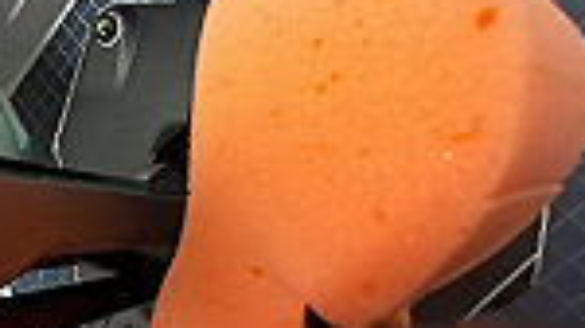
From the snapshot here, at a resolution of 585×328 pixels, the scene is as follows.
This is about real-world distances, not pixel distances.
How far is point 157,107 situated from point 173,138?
68mm

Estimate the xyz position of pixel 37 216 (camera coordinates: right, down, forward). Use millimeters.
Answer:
(-99, 20, 126)

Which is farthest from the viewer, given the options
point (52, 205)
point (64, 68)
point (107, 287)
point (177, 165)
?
point (64, 68)

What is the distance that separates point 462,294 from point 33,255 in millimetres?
369

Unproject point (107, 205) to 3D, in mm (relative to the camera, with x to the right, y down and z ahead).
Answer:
(-88, 19, 157)

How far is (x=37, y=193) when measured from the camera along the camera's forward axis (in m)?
0.125

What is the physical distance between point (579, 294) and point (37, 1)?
1.358 metres

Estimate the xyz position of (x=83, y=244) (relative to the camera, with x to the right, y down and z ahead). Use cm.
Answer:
(-9.2, 3.6, 14.6)

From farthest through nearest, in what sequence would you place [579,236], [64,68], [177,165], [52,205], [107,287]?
1. [64,68]
2. [579,236]
3. [177,165]
4. [107,287]
5. [52,205]

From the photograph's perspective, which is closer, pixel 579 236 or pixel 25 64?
pixel 579 236

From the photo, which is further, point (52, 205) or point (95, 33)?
point (95, 33)

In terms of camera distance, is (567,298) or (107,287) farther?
(567,298)

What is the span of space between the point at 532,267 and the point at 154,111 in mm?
491

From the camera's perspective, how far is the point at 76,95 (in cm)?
52.9

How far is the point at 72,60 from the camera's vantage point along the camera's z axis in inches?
36.28

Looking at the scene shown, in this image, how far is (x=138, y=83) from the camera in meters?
0.500

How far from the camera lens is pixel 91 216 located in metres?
0.149

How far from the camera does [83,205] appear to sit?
145mm

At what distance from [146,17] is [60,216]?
474 mm

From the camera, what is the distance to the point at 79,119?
51.7cm

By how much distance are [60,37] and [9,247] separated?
3.516 feet

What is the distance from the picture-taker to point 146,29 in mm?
513

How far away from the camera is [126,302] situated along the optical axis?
198 millimetres
